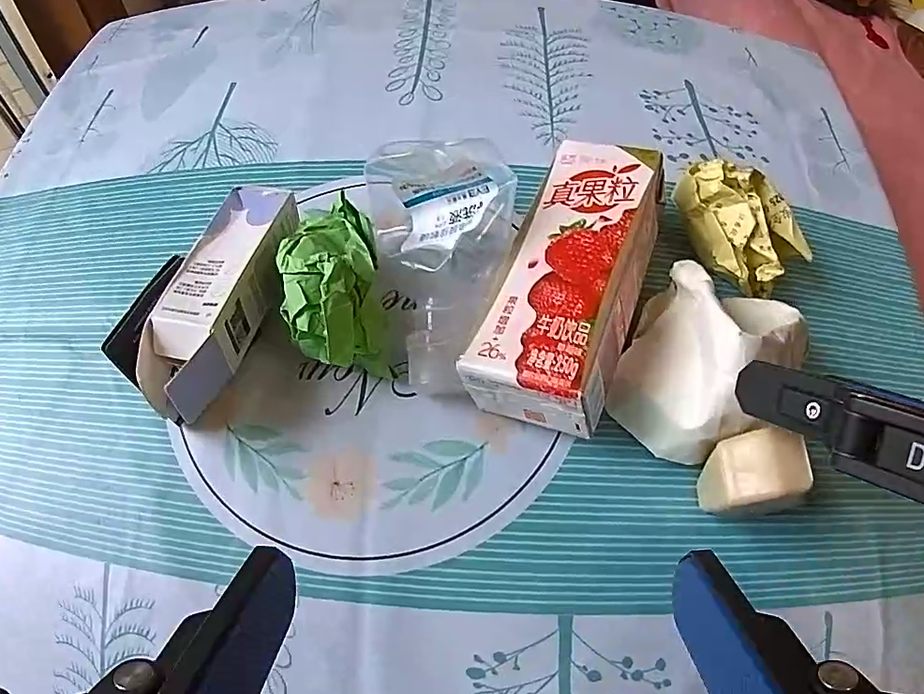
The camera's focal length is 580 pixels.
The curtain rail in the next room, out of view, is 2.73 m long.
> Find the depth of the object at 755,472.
around 194 mm
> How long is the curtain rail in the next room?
2.73 m
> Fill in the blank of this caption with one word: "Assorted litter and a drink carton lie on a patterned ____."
Tablecloth
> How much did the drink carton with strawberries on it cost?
The photo doesn't show what it cost, so I can't tell.
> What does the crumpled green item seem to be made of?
It seems to be made of paper.
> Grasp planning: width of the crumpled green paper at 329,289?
around 38 mm
